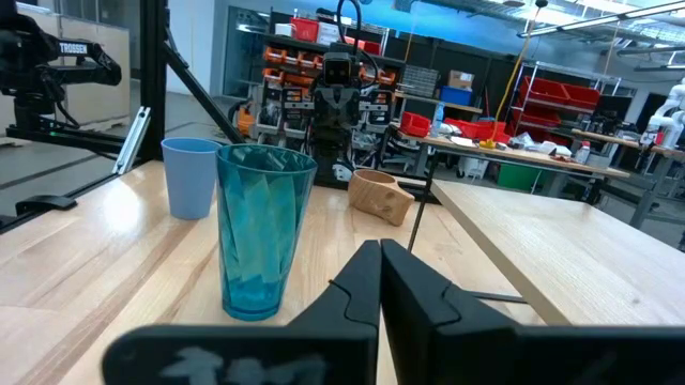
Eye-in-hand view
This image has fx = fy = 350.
In the real world, how wide is the wooden mug in centimetres? A rough figure will do.
Answer:
12
How far off is the wooden mug from whoever took this picture in centimetres? A rough figure will do.
Answer:
63
Range to the blue cup @ [188, 153] in centimetres? A rough figure will do.
Answer:
46
